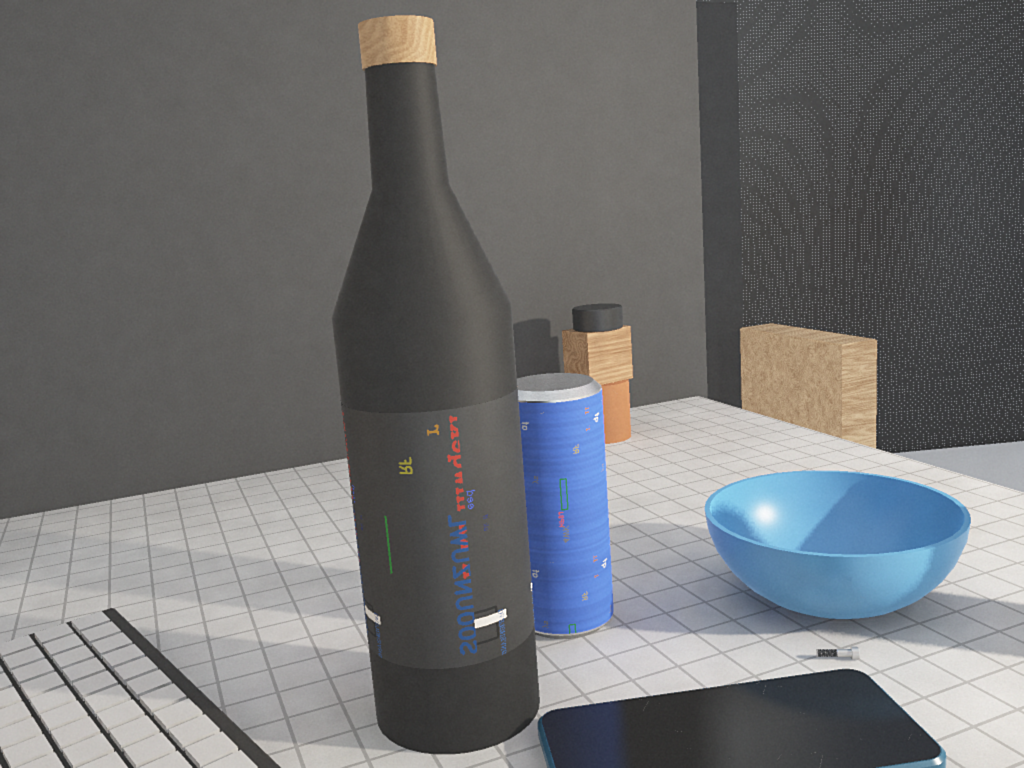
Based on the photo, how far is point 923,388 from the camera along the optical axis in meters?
3.281

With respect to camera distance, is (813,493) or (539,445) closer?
(539,445)

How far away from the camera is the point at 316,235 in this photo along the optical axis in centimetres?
81.7

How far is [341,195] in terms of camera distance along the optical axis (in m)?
0.820

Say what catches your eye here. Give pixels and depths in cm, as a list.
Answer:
- can (566, 503): 46.4 cm
- bowl (837, 528): 55.5 cm

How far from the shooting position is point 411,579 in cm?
37.6

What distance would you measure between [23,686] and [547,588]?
258mm

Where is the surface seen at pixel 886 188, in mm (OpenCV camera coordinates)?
(1277, -667, 3128)

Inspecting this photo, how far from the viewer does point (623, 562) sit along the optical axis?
1.890 feet

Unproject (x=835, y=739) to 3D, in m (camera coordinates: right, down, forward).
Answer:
(0.130, 0.142, 0.368)

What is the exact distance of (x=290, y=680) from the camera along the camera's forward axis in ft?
1.514

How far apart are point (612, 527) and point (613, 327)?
0.243 metres

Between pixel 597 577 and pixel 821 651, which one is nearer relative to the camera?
pixel 821 651

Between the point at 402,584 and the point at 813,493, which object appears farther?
the point at 813,493

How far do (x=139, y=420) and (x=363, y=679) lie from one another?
1.389ft

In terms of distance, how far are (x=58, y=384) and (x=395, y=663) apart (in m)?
0.502

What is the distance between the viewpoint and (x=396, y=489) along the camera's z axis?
0.368 metres

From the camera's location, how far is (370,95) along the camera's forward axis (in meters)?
0.364
